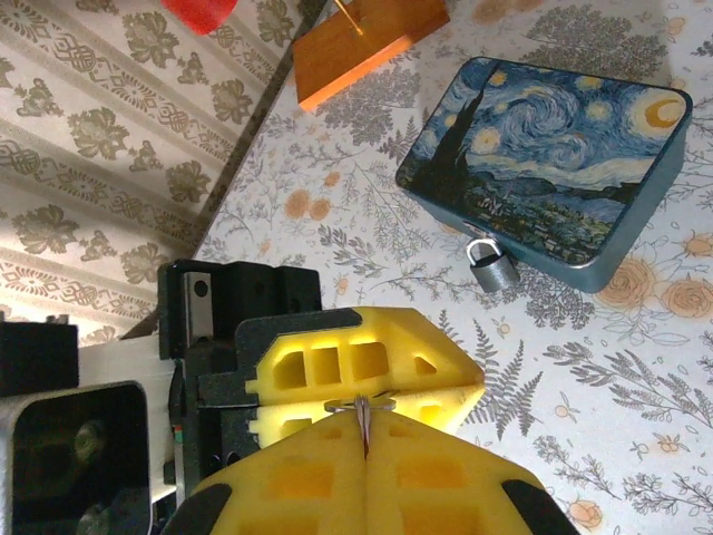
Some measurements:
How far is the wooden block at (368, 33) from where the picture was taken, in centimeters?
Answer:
Close to 53.9 centimeters.
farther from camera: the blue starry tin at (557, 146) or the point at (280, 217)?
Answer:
The point at (280, 217) is more distant.
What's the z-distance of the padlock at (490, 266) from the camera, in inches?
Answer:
The padlock at (490, 266) sits about 13.7 inches away.
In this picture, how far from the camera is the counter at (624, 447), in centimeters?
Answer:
The counter at (624, 447) sits about 28.7 centimeters away.
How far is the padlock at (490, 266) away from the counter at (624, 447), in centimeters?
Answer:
approx 15.3 centimeters
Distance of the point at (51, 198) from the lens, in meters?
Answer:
Depth: 0.547 meters.
